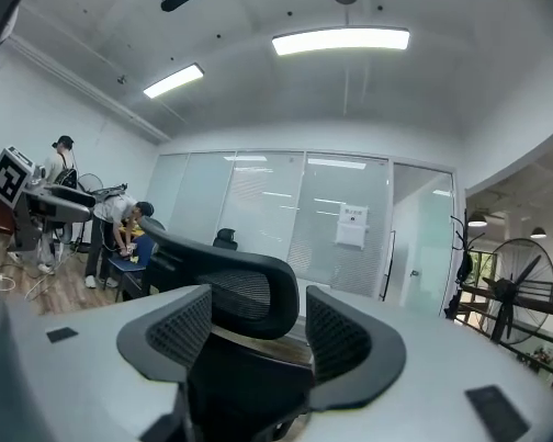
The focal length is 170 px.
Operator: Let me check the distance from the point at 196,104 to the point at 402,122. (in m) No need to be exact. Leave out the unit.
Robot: 3.5
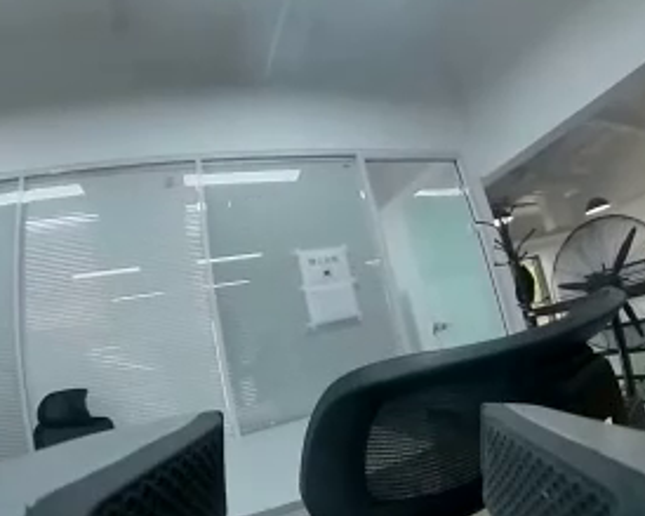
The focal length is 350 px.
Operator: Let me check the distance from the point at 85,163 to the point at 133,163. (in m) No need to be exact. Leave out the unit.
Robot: 0.3
